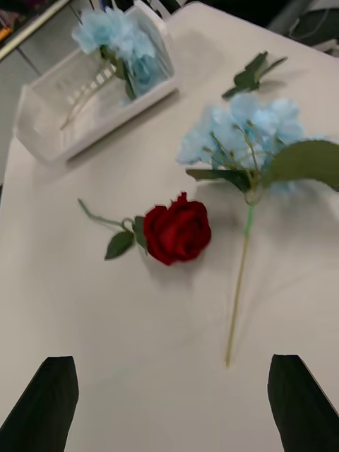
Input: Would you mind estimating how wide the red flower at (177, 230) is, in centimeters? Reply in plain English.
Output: Roughly 7.7 centimeters.
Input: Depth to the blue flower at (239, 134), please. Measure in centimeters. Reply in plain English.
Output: The camera is 30.1 centimeters from the blue flower at (239, 134).
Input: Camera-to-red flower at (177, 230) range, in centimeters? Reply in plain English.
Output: That's 31.2 centimeters.
